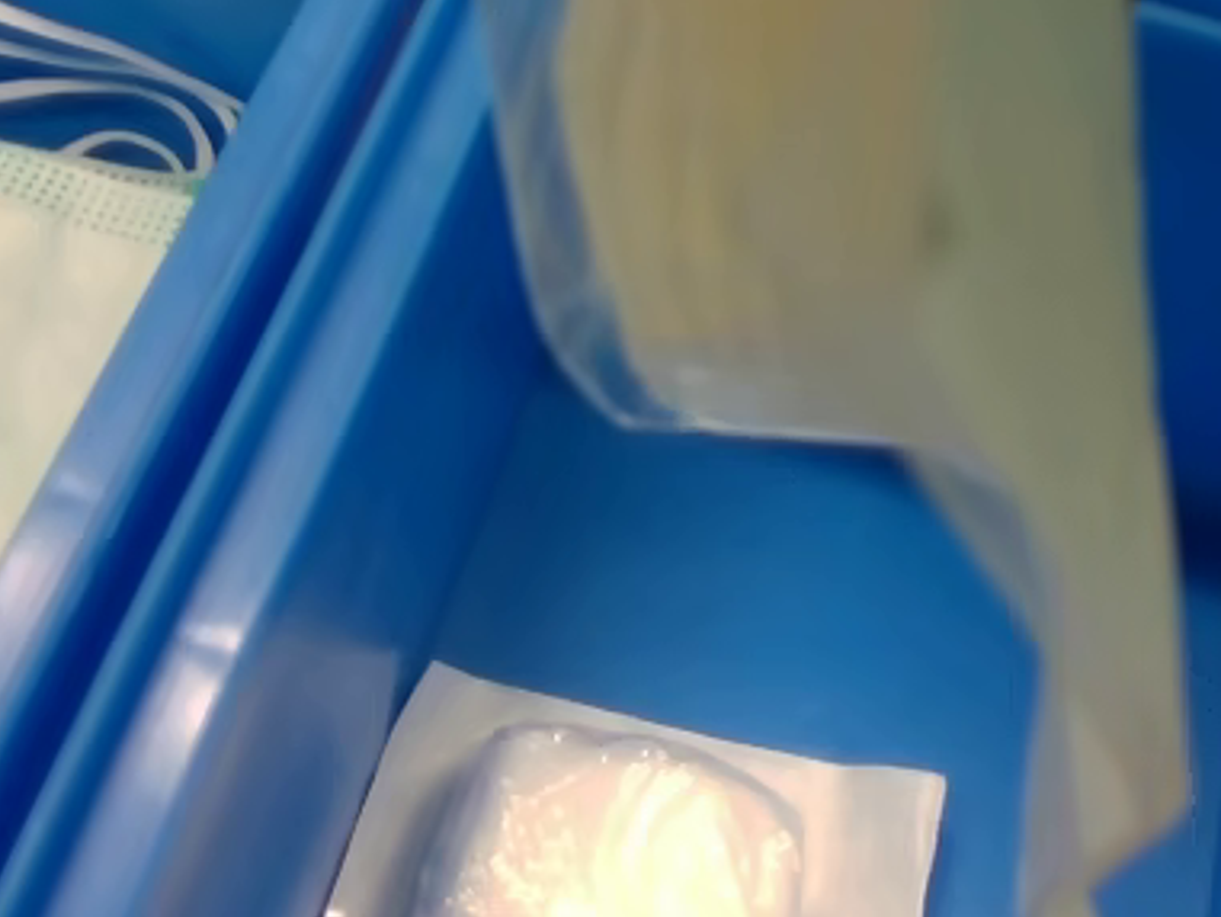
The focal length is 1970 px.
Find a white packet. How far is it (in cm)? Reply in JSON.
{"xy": [527, 812], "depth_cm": 27.5}
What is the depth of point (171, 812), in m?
0.19
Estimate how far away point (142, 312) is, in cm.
22.1
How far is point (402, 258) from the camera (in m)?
0.23
